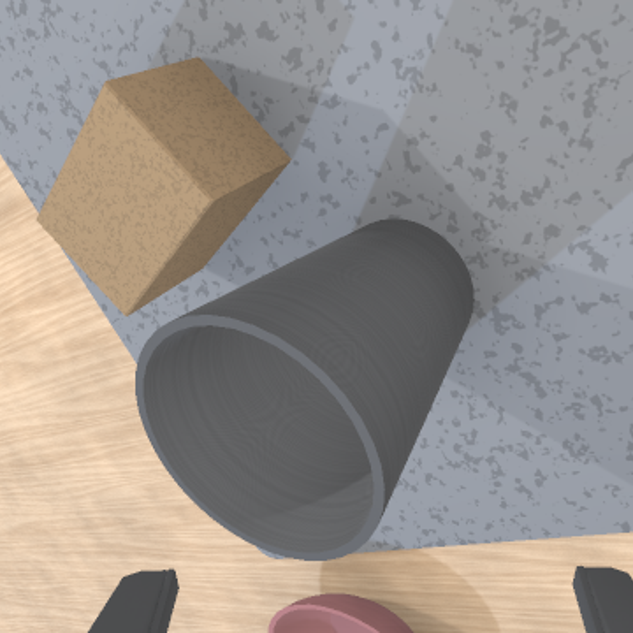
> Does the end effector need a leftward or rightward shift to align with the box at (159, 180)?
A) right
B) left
B
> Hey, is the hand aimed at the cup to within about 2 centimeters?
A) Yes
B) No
B
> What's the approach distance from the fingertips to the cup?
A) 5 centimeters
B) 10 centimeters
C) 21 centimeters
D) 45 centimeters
B
